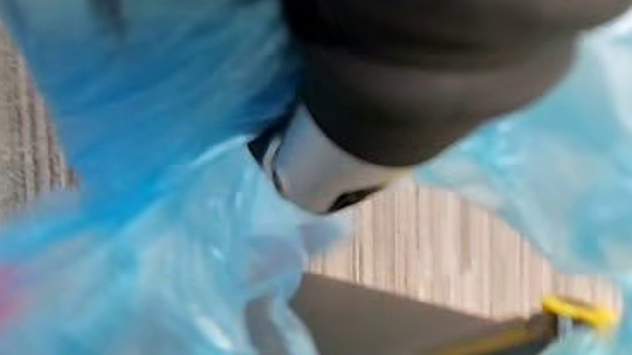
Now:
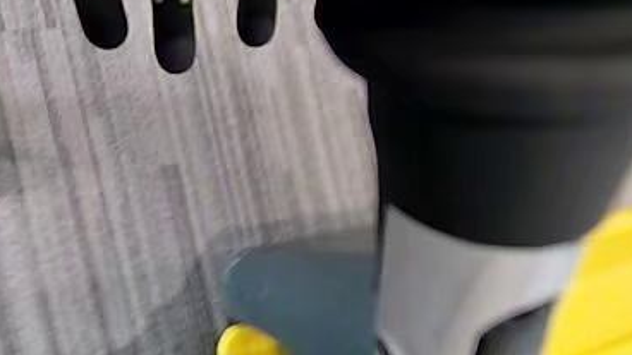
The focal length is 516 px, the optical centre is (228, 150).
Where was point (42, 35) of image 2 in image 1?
out of view
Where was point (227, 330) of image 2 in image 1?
out of view
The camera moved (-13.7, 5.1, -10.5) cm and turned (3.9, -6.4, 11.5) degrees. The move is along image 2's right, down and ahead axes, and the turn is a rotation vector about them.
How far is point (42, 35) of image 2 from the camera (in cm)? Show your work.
Same point in image 1: out of view, so can't triangulate
Depth by eye ≈ 56.2 cm
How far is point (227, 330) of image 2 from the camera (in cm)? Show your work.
Same point in image 1: out of view, so can't triangulate
Depth by eye ≈ 59.2 cm
